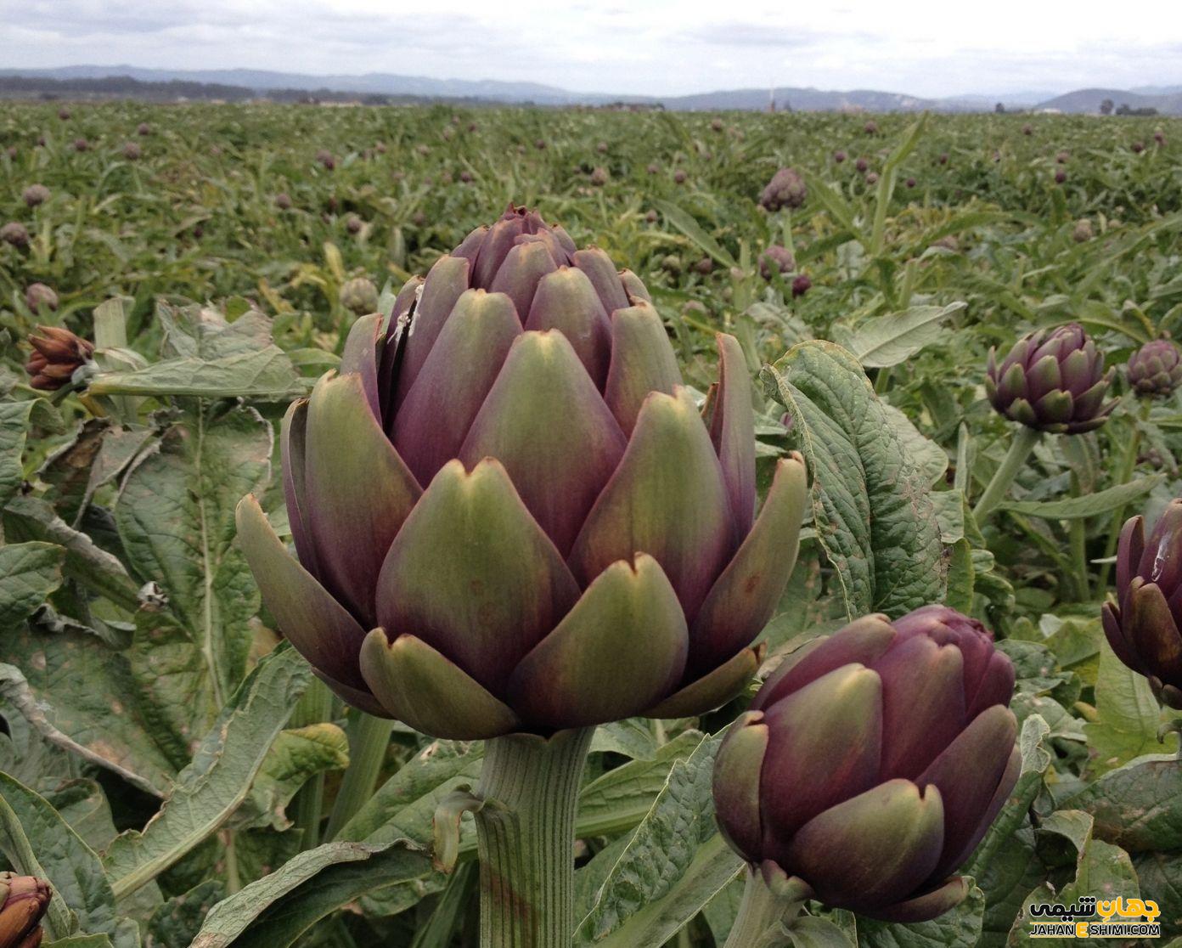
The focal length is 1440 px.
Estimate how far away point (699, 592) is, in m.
0.311
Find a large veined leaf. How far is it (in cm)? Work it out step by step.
Position in the image: (198, 540)
Edges: (198, 408), (199, 732)
Span in pixels = √((199 − 198)² + (732 − 408)²) = 324 px
Actual span ≈ 11.9 cm
Distance from the camera = focal length × actual span / span in pixels = 1440 × 11.9 / 324 = 52.9 cm
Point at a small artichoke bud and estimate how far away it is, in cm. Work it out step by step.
Position in the image: (875, 764)
Edges: (766, 877), (988, 634)
Span in pixels = √((988 − 766)² + (877 − 634)²) = 329 px
Actual span ≈ 7.0 cm
Distance from the camera = focal length × actual span / span in pixels = 1440 × 7.0 / 329 = 30.6 cm
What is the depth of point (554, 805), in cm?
33.6
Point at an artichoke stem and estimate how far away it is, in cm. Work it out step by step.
Position in the image: (530, 838)
Edges: (520, 947), (537, 736)
Span in pixels = √((537 − 520)² + (947 − 736)²) = 212 px
Actual span ≈ 4.9 cm
Distance from the camera = focal length × actual span / span in pixels = 1440 × 4.9 / 212 = 33.3 cm
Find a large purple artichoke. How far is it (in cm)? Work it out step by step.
Position in the image: (522, 506)
Edges: (244, 501), (792, 544)
Span in pixels = √((792 − 244)² + (544 − 501)²) = 550 px
Actual span ≈ 11.7 cm
Distance from the camera = focal length × actual span / span in pixels = 1440 × 11.7 / 550 = 30.6 cm
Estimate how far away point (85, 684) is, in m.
0.496
